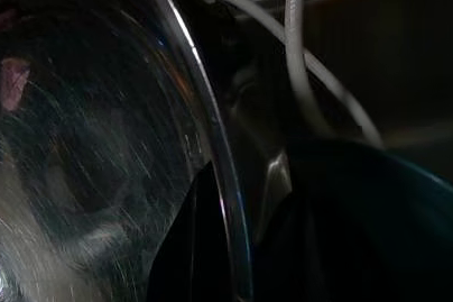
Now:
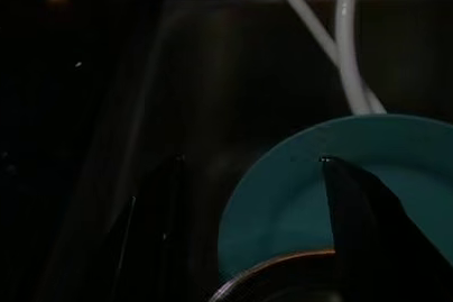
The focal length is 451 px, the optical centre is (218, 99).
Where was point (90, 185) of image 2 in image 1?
hidden
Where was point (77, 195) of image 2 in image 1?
hidden
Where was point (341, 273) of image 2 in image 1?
on the gripper
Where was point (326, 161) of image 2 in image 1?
on the gripper
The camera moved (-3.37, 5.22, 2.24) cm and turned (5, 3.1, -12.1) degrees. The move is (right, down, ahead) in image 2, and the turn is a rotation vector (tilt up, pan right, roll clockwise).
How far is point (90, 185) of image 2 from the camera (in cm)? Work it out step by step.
In image 1: hidden, so can't triangulate
Depth ≈ 19.2 cm
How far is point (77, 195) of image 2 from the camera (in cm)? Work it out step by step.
In image 1: hidden, so can't triangulate
Depth ≈ 18.1 cm
